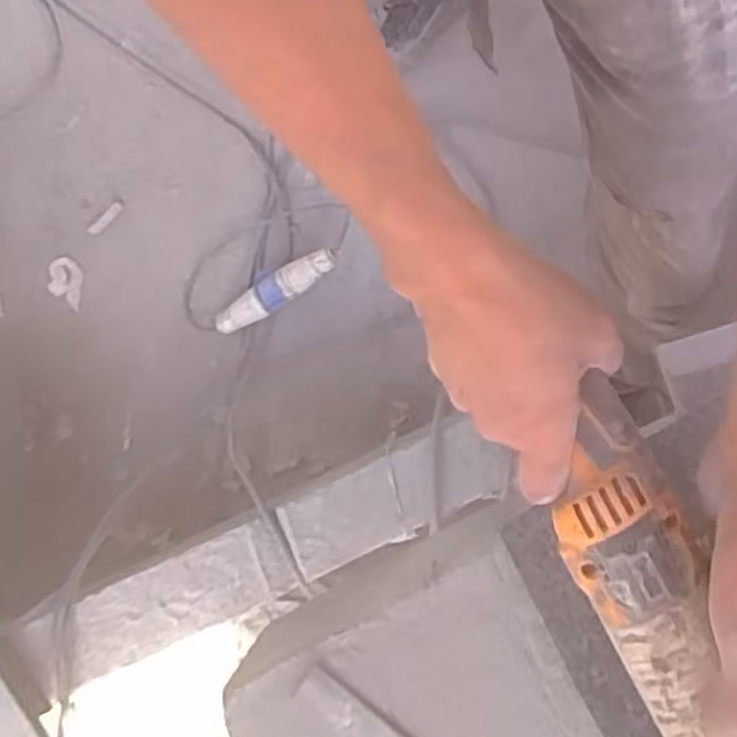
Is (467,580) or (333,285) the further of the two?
(333,285)

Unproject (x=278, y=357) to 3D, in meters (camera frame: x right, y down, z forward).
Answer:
(-0.134, -0.030, 1.361)

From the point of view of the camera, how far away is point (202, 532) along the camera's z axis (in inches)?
52.79

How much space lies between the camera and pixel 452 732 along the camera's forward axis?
0.561m

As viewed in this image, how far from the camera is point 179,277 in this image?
1373mm

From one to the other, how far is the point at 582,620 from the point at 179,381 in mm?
956

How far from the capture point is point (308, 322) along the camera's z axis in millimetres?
1366

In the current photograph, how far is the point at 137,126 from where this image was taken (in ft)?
4.550

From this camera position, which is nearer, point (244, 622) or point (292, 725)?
point (292, 725)

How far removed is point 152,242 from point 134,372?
0.667ft

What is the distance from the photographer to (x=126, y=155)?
138.9cm

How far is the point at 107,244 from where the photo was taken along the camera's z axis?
1390 mm

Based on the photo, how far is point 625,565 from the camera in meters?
0.411

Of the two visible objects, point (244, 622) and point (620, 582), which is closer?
point (620, 582)

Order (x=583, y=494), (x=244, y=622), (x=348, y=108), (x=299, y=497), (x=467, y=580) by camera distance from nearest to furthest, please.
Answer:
(x=348, y=108), (x=583, y=494), (x=467, y=580), (x=299, y=497), (x=244, y=622)

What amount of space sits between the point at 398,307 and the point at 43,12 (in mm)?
792

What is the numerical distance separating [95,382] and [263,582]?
0.449 m

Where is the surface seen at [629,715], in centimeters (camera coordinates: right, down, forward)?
(15.6, 19.7, 51.1)

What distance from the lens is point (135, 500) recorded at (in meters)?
1.356

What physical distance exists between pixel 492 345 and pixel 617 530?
115mm

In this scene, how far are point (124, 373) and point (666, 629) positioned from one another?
43.56 inches

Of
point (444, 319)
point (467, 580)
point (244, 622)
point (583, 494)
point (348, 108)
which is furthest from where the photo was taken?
point (244, 622)

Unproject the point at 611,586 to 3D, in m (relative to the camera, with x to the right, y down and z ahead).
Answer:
(0.122, 0.104, 0.418)
